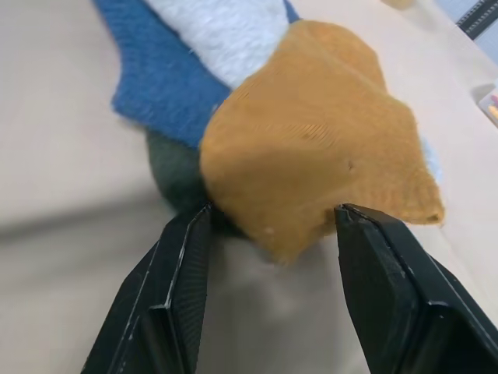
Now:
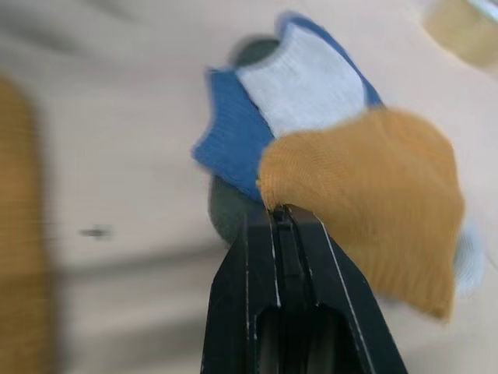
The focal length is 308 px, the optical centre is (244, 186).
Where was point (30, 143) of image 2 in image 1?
out of view
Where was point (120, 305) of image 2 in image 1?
out of view
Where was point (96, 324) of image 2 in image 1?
out of view
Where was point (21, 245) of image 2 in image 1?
out of view
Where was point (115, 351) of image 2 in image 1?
out of view
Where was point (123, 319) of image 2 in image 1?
out of view
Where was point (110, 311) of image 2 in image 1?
out of view
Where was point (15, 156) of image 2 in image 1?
out of view
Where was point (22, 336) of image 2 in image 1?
out of view
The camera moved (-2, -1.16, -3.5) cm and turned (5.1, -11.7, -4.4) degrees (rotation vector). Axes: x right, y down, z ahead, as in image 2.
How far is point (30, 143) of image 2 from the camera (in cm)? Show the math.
Match in image 1: out of view, so can't triangulate
Estimated depth ≈ 12.4 cm
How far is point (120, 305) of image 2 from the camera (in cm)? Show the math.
Match in image 1: out of view, so can't triangulate
Estimated depth ≈ 11.0 cm
